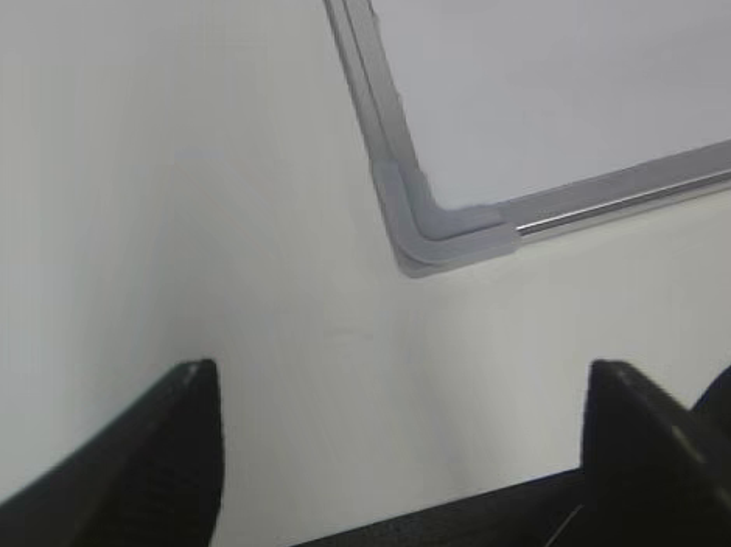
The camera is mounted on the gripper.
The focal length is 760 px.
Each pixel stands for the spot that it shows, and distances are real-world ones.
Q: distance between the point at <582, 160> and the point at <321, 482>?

Roughly 16.2 centimeters.

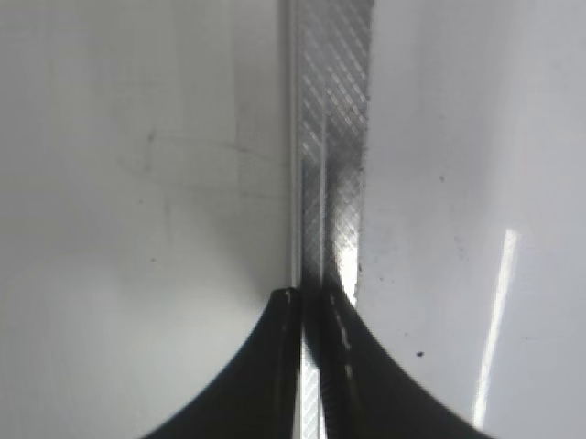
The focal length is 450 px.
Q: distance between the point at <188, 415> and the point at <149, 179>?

Roughly 5.9 centimeters.

